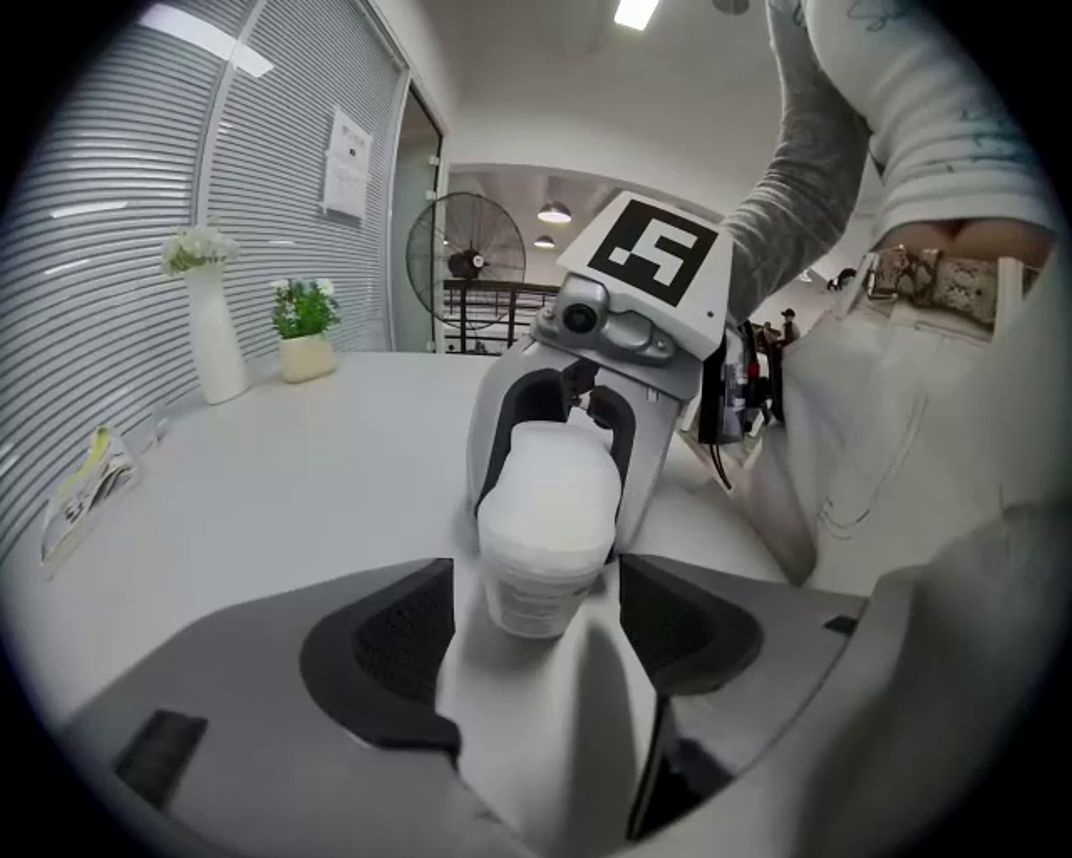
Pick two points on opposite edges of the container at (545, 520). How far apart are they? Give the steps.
Real size ≈ 4.6 cm
Opposite edges: (482, 503), (606, 557)
Apparent size = √((606 − 482)² + (557 − 503)²) = 135 px
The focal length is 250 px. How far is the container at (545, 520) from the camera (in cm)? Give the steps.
Depth = focal length × real size / apparent size = 250 × 4.6 / 135 = 8.5 cm
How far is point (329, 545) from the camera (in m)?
0.13
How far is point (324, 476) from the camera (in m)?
0.18
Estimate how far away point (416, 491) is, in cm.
17.9
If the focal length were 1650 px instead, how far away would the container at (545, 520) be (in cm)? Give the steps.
Depth = focal length × real size / apparent size = 1650 × 4.6 / 135 = 56.2 cm
